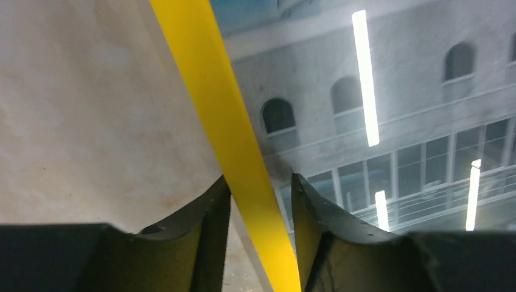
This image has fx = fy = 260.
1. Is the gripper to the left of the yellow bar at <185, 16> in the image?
nope
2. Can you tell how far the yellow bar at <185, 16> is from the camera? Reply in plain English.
The estimated depth of the yellow bar at <185, 16> from the camera is 9.7 cm.
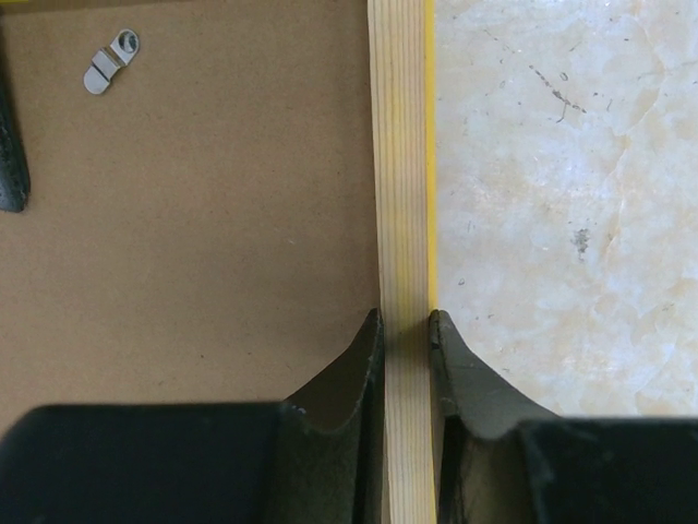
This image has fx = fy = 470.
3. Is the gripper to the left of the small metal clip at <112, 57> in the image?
nope
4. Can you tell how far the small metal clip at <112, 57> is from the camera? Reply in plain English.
The estimated depth of the small metal clip at <112, 57> from the camera is 16.0 cm.
